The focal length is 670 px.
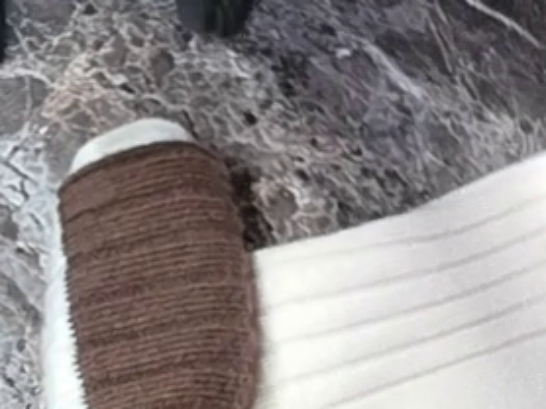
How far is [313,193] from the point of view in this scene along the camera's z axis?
128 millimetres

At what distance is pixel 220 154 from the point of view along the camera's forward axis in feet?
0.426

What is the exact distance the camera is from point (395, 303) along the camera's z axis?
0.115 metres

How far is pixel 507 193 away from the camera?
0.129m

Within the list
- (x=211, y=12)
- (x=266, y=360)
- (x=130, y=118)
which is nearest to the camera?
(x=211, y=12)

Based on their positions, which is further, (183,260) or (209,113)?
(209,113)

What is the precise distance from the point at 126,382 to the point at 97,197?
0.030 meters

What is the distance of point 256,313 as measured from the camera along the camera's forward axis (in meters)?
0.107

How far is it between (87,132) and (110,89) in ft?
0.037

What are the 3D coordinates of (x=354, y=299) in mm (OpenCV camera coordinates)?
(14, 16, 114)

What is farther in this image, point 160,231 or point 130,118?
point 130,118

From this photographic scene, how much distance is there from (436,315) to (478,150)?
0.038 m

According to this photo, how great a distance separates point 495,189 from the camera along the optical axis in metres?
0.129

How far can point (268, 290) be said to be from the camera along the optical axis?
0.112 metres

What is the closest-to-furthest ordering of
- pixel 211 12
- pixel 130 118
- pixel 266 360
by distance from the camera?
pixel 211 12 → pixel 266 360 → pixel 130 118

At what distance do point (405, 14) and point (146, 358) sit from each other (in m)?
0.099

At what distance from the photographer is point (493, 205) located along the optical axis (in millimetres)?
127

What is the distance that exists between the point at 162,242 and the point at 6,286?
0.038 meters

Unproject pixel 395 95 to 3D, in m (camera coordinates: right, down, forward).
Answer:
(0.026, -0.022, 0.139)

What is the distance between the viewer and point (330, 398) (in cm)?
10.6

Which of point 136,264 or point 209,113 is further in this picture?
point 209,113

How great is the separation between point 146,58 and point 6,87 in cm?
3.1

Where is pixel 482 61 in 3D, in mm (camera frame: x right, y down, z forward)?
(47, -31, 144)
